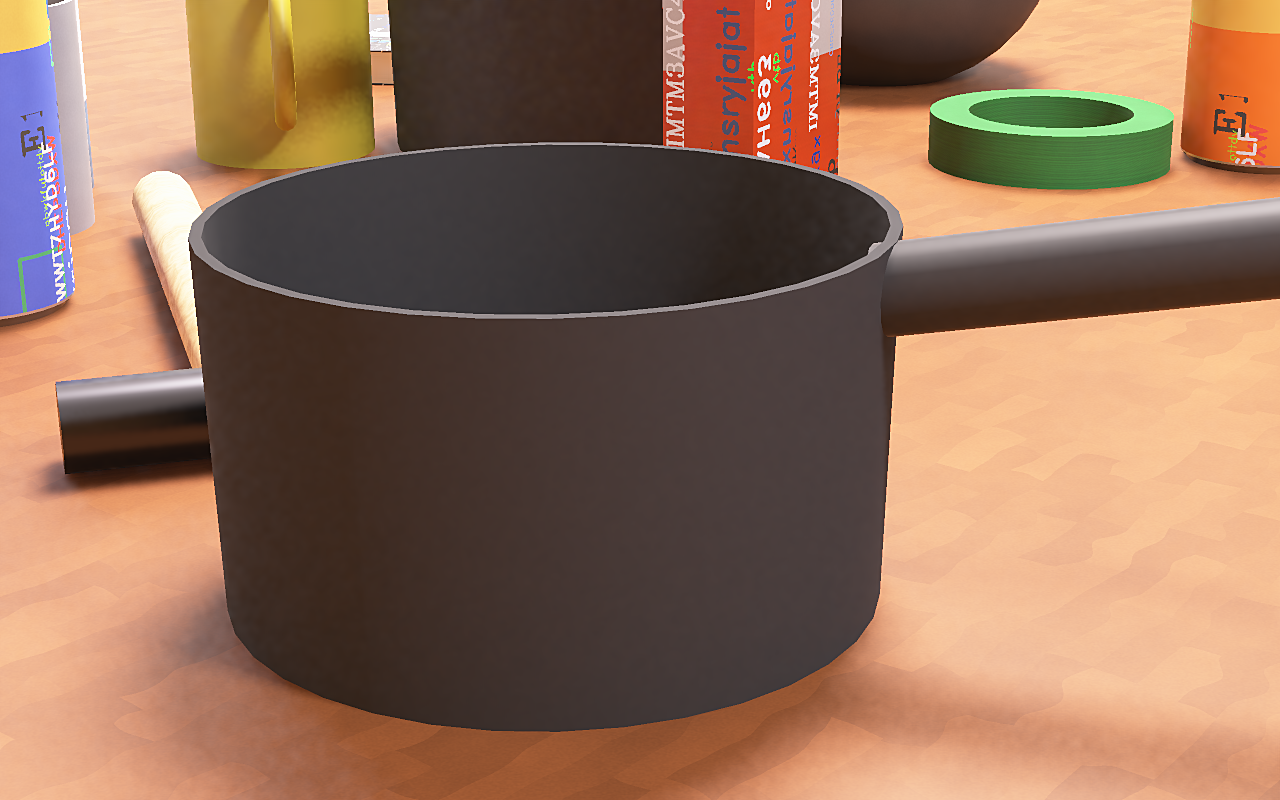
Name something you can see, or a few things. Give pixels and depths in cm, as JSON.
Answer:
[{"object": "pot", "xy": [599, 438], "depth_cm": 43.7}]

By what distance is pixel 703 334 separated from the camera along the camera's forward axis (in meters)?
0.436

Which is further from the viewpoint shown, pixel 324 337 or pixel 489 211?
pixel 489 211

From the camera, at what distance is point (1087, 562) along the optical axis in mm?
546

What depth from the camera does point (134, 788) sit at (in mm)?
438

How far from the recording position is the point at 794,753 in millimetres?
450

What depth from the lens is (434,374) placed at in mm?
434

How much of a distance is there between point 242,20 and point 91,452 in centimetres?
41.1

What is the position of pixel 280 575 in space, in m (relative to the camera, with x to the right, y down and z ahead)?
(-0.081, 0.040, 0.474)

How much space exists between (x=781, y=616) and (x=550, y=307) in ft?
0.517

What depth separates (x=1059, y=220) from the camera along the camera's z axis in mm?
885

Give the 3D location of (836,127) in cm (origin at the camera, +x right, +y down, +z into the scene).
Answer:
(8.5, -11.8, 90.9)

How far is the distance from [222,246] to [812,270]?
6.04 inches

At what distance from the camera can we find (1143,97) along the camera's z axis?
113.9 cm

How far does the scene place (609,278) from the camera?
595 millimetres

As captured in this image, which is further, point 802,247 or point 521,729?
point 802,247

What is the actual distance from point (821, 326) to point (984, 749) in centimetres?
9.7

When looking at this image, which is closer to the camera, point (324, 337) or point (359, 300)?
point (324, 337)
